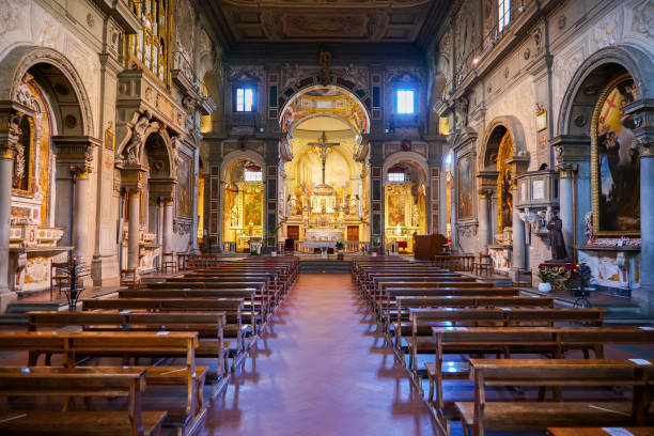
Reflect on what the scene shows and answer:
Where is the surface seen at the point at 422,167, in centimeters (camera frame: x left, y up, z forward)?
(-538, 286, 2378)

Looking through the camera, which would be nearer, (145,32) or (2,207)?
(2,207)

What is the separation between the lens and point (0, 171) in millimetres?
7387

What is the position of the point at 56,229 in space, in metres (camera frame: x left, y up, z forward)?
(5.94, -0.25, 9.27)

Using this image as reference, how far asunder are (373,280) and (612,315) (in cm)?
414

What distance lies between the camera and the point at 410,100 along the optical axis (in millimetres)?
24141

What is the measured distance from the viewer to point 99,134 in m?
10.6

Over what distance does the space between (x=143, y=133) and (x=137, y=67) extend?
6.48 ft

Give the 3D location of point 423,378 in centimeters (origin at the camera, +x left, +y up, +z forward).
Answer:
(-100, -166, 437)

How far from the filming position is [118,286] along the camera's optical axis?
1033 cm

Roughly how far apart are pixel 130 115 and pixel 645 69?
11.6 meters

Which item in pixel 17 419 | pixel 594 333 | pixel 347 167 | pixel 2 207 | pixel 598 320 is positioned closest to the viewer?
pixel 17 419

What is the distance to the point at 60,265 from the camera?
29.4 ft

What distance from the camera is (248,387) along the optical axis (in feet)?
13.8

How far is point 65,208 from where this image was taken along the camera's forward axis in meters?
9.95

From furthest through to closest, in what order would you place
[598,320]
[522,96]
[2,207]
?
[522,96]
[2,207]
[598,320]

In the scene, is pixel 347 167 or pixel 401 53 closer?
pixel 401 53

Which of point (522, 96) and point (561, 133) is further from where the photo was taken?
point (522, 96)

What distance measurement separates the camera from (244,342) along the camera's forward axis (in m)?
5.37

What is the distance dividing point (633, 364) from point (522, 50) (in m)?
12.1

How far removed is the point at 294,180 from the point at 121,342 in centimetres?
3048

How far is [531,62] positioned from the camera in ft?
38.0

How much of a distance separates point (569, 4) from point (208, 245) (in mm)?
18873
